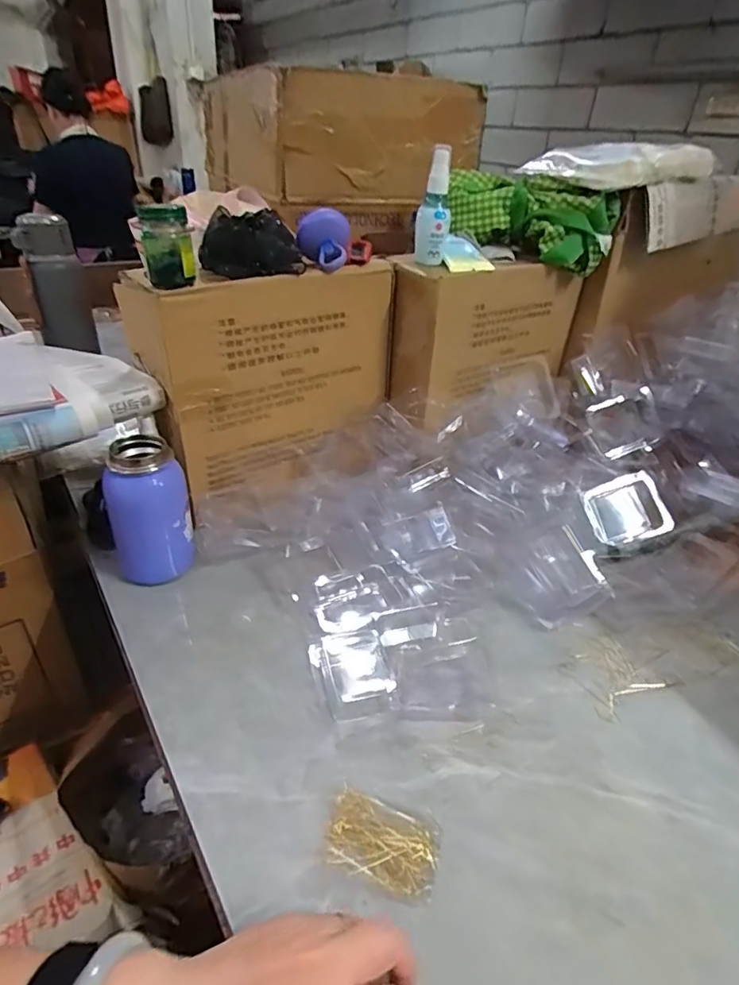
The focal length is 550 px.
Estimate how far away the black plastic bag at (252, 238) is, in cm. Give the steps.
Opposite edges: (198, 256), (302, 256)
Physical size ≈ 10.7 cm
Size in pixels = 302 − 198 = 104 px
Depth = focal length × physical size / size in pixels = 550 × 10.7 / 104 = 56.6 cm
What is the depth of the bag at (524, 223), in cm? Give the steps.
Opposite edges: (448, 198), (614, 236)
Physical size ≈ 22.0 cm
Size in pixels = √((614 − 448)² + (236 − 198)²) = 170 px
Depth = focal length × physical size / size in pixels = 550 × 22.0 / 170 = 71.2 cm
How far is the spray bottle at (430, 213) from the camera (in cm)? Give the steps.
Opposite edges: (443, 144), (426, 266)
Physical size ≈ 14.1 cm
Size in pixels = √((443 − 426)² + (266 − 144)²) = 123 px
Depth = focal length × physical size / size in pixels = 550 × 14.1 / 123 = 63.0 cm
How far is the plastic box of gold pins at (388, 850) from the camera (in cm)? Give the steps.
Opposite edges: (327, 821), (436, 869)
Physical size ≈ 7.9 cm
Size in pixels = √((436 − 327)² + (869 − 821)²) = 119 px
Depth = focal length × physical size / size in pixels = 550 × 7.9 / 119 = 36.5 cm
